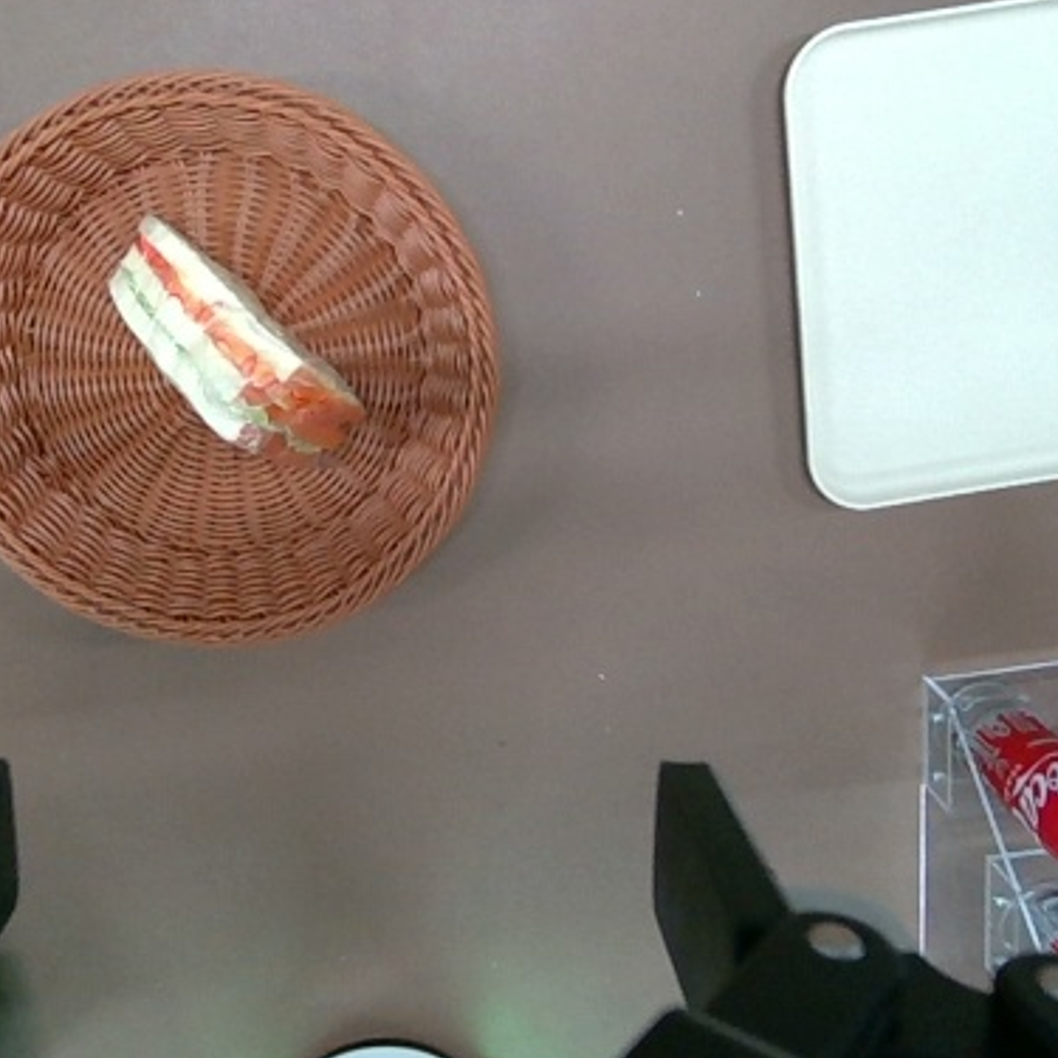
longest dimension the sandwich
I'd say 14.5 cm.
Estimate the camera's range to the sandwich.
49.5 cm or so.
Does a 8.1 cm opening suffice to grasp the sandwich across its width?
Yes
Let me know the depth of the basket.
Somewhere near 59.0 cm.
Estimate the true distance between the basket at (26,472) and the sandwich at (227,337).
The distance is about 17.0 cm.
